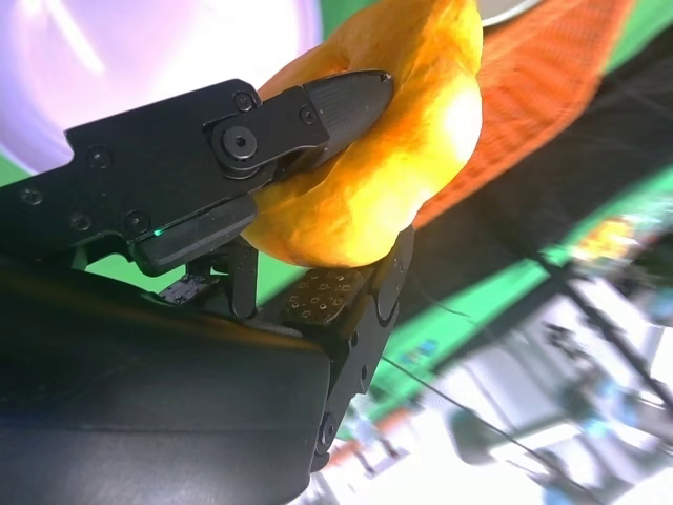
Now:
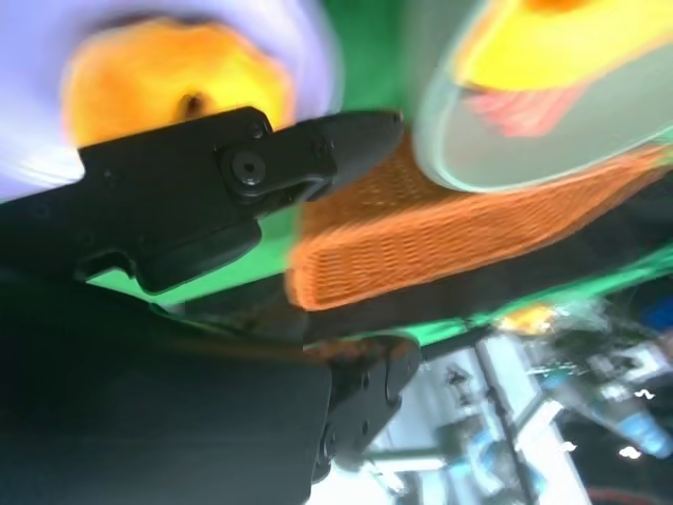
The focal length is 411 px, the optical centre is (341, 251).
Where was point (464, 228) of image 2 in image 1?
[485, 130]
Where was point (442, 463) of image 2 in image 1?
[575, 429]
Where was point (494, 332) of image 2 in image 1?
[579, 269]
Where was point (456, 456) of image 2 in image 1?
[587, 416]
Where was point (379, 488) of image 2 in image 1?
[520, 480]
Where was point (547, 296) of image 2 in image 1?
[611, 209]
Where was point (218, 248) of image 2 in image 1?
on the gripper
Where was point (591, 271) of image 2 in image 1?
[650, 167]
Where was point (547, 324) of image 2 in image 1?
[626, 239]
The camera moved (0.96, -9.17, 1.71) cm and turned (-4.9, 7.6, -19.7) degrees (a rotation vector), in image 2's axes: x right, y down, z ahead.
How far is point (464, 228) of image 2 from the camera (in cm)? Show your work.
Same point in image 1: (485, 130)
Lens distortion: small
Corrected for the turn = (485, 130) rotated by (4.9, -7.6, 19.7) degrees = (467, 144)
Disparity in y = 144 - 228 = -84 px
Pixels from centre = 144 - 251 = -107 px
Depth = (focal length × move down - pixels from centre × move ahead) / disparity = (411 × (-9.17) - (-107) × 1.71) / (-84) = (-3768.87 - (-182.97)) / (-84) = -3585.9 / (-84) = 42.7 cm
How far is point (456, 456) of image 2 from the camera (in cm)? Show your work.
Same point in image 1: (587, 416)
Lens distortion: small
Corrected for the turn = (587, 416) rotated by (4.9, -7.6, 19.7) degrees = (456, 426)
Disparity in y = 426 - 456 = -30 px
Pixels from centre = 426 - 251 = 175 px
Depth = (focal length × move down - pixels from centre × move ahead) / disparity = (411 × (-9.17) - 175 × 1.71) / (-30) = (-3768.87 - 299.25) / (-30) = -4068.12 / (-30) = 135.6 cm
